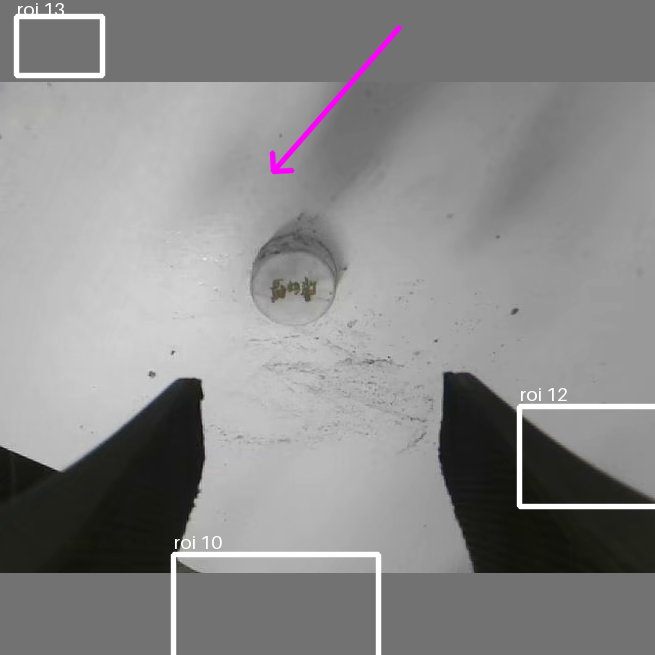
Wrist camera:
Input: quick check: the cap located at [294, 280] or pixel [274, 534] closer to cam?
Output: The cap located at [294, 280]
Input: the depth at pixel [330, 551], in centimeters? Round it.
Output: 24cm
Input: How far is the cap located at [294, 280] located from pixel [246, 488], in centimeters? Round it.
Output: 11cm
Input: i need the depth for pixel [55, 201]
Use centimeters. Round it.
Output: 16cm
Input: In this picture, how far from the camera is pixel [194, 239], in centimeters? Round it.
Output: 17cm
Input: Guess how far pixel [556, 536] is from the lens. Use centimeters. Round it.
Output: 7cm
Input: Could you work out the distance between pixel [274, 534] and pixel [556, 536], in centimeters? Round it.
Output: 19cm
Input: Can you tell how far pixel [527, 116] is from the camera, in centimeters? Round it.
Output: 15cm
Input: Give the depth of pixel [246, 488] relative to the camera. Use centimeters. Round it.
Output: 22cm
